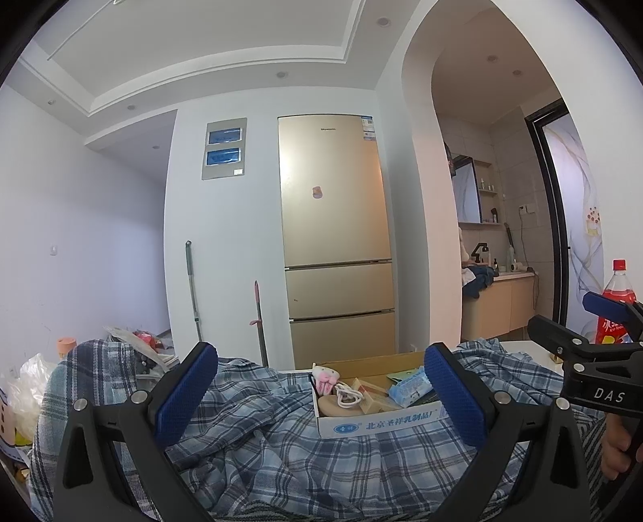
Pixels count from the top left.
Operator: For this image, determine the depth of the spot at <235, 328>. Round it.
Robot: Somewhere near 5 ft.
Operator: What's the distance to the spot at <217, 110> from the camera position? Round it.
Robot: Depth: 5 ft.
Operator: Work out how far the spot at <243, 158> is from the camera's viewpoint. Round it.
Robot: That's 5 ft.
